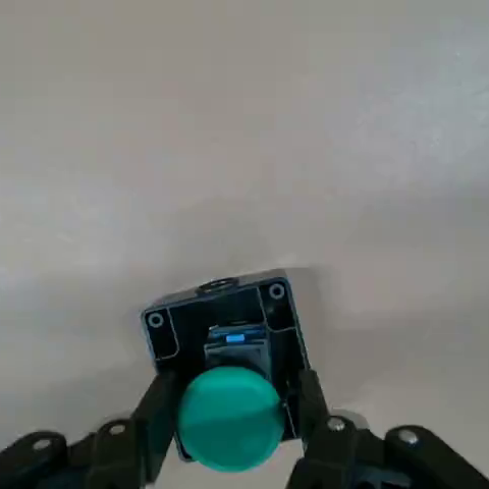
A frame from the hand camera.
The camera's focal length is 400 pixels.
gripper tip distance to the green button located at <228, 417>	14 millimetres
